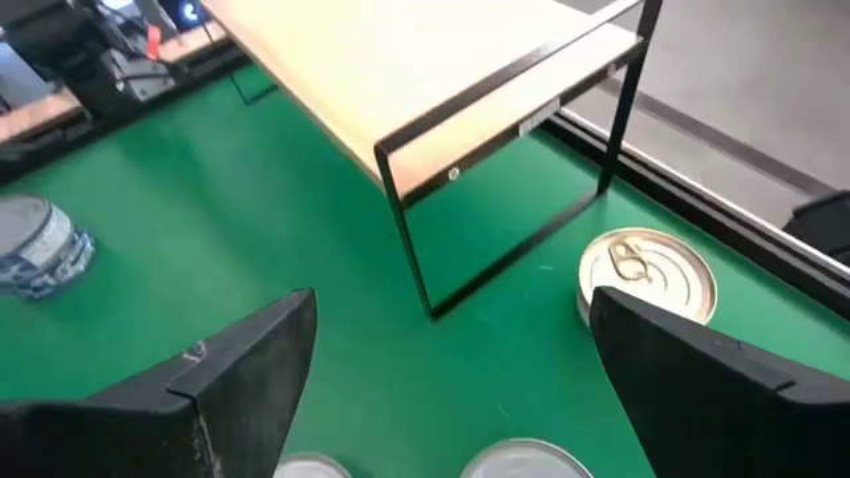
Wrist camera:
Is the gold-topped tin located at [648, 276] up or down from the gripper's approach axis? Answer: down
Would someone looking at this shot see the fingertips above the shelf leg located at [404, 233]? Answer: nope
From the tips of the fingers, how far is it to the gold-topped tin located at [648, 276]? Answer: 226 millimetres
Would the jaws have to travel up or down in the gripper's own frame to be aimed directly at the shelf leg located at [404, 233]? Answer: down
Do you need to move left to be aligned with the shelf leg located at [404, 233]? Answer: yep
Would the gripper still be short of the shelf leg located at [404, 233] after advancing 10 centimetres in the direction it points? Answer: yep
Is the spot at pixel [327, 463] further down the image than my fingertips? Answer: yep
